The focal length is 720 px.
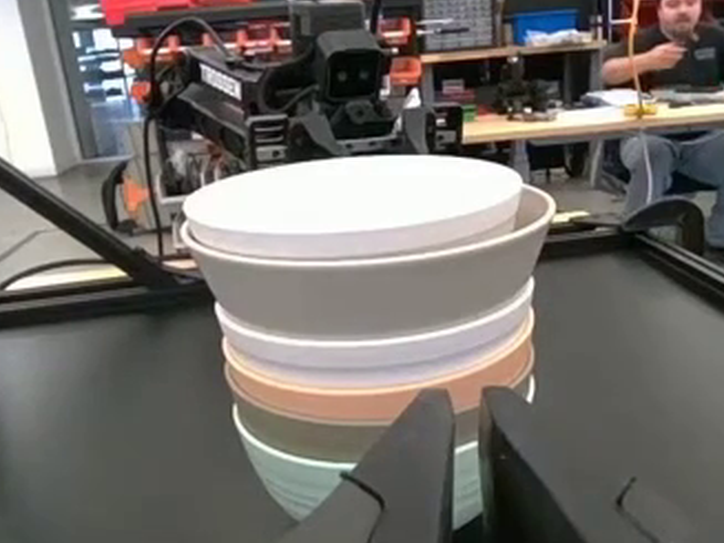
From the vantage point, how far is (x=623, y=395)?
18.83 inches

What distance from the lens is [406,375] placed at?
0.283 meters

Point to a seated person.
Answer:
(689, 27)

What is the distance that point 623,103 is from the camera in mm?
2589

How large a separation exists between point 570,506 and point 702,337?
54.3 centimetres

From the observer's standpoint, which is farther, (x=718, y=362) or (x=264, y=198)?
(x=718, y=362)

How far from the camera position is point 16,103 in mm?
5049

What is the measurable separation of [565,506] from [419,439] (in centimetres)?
2.2

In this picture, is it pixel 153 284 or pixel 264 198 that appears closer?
pixel 264 198

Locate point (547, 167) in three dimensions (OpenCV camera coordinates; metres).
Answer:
(0.910, -0.504, 3.478)

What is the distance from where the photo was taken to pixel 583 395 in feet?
1.589

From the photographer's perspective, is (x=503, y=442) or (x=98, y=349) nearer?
(x=503, y=442)

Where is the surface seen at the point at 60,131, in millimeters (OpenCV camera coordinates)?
(-2112, -978, 5172)

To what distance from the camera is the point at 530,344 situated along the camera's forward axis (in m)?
0.326

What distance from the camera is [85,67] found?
5.071 m

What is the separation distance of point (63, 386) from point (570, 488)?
1.900 ft

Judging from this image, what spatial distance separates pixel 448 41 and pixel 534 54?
42.8cm

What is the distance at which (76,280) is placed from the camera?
0.780m
